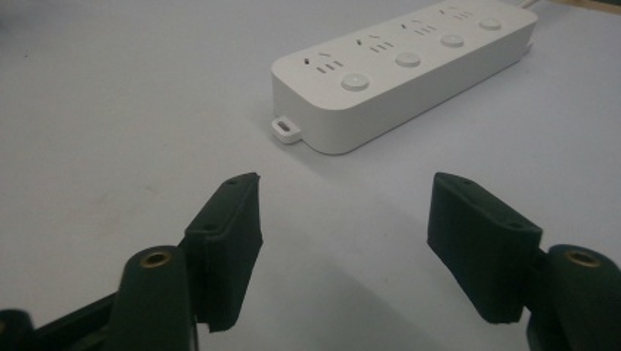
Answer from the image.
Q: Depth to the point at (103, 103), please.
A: 22.2 centimeters
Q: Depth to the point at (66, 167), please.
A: 17.9 centimeters
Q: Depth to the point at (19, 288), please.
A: 13.0 centimeters
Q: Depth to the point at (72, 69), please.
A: 25.4 centimeters
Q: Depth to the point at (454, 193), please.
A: 8.5 centimeters
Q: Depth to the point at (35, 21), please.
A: 32.3 centimeters
